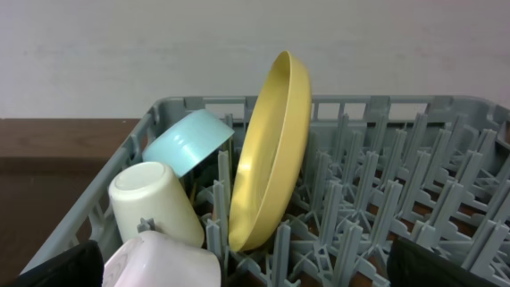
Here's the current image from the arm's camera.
> How far to go forward till I'm level with the yellow plate at pixel [253, 230]?
(a) 14 centimeters
(b) 9 centimeters
b
> How far do the arm's fingertips sit from the light blue bowl at pixel [199, 133]?
(a) 8 centimeters
(b) 38 centimeters
(c) 23 centimeters
(d) 14 centimeters
c
> In this image, how far are the gripper's fingertips from the white cup at pixel [147, 196]?
(a) 16 centimeters
(b) 4 centimeters
(c) 10 centimeters
(d) 7 centimeters
a
> lateral delta fingertips to the yellow plate at pixel [253, 230]
Give it in centimetres. Roughly is fine.
Right by 1 centimeter
